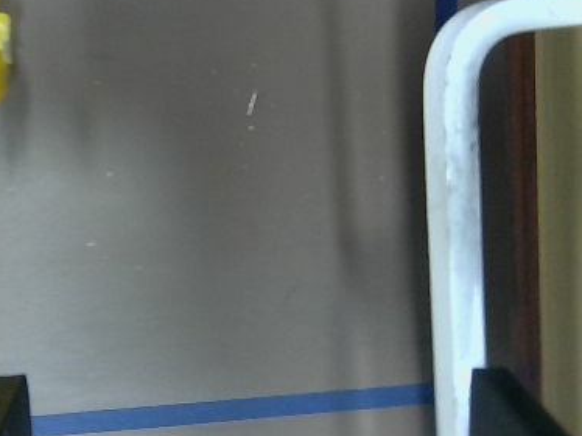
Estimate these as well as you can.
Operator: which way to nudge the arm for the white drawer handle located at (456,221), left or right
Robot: Right
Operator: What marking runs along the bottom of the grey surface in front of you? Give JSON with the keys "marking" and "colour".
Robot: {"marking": "stripe", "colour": "blue"}
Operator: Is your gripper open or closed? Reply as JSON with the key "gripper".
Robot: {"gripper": "open"}
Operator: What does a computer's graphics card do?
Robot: It processes and produces the images that are shown on the screen.
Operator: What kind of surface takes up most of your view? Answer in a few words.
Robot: A smooth, flat grey surface
